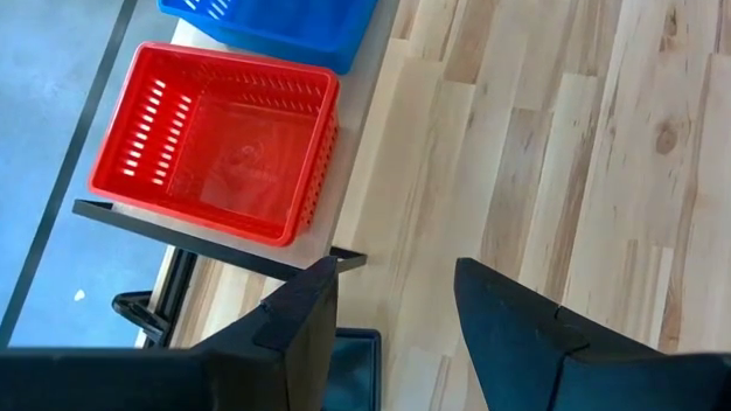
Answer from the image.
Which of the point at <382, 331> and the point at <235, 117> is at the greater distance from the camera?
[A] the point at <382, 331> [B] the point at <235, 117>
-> [A] the point at <382, 331>
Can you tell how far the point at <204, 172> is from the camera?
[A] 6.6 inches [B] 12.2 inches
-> [B] 12.2 inches
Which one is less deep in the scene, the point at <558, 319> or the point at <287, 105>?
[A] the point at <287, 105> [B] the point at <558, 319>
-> [B] the point at <558, 319>
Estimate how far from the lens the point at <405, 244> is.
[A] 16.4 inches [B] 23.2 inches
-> [A] 16.4 inches
